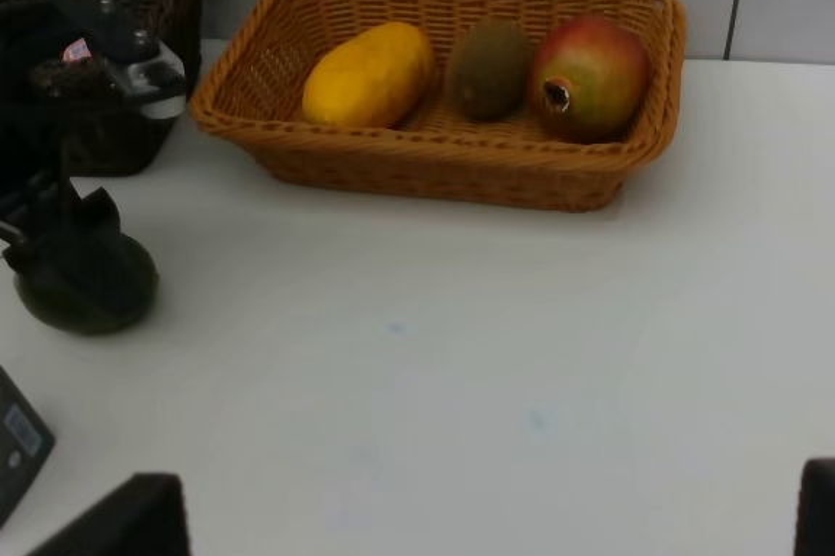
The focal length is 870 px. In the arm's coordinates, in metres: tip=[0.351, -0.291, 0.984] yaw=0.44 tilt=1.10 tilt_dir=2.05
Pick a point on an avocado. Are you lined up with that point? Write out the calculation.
Avocado: at (84, 285)
Spot straight below the gripper: below the picture
Gap right in the picture ~ -0.224 m
Gap up in the picture ~ 0.255 m
Picture right, in the arm's axes = (cos(yaw), sin(yaw)) = (cos(0.44), sin(0.44)) = (0.905, 0.426)
Picture up, in the arm's axes = (-sin(yaw), cos(yaw)) = (-0.426, 0.905)
Move = gap right * picture right + gap up * picture up = -0.224 * (0.905, 0.426) + 0.255 * (-0.426, 0.905) = (-0.311, 0.135) m
New position = tip + move = (0.351, -0.291) + (-0.311, 0.135) = (0.040, -0.156) m
Distance to move = sqrt((-0.311)**2 + 0.135**2) = 0.339 m
Lined up (within 0.02 m)? 0.339 >= 0.02, so no
